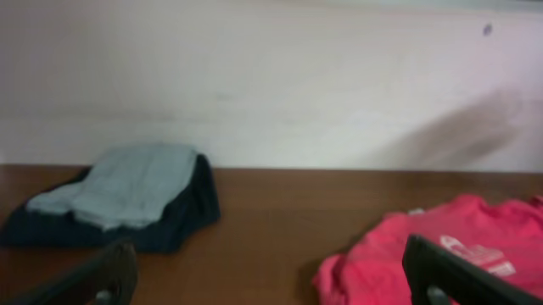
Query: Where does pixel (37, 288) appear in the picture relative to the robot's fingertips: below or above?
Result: below
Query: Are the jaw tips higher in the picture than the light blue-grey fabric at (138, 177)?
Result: no
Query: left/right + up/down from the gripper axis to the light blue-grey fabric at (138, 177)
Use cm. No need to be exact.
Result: left 22, down 17
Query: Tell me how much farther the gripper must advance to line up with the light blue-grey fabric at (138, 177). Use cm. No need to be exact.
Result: 32
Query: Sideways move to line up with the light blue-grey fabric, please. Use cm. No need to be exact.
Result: left 22
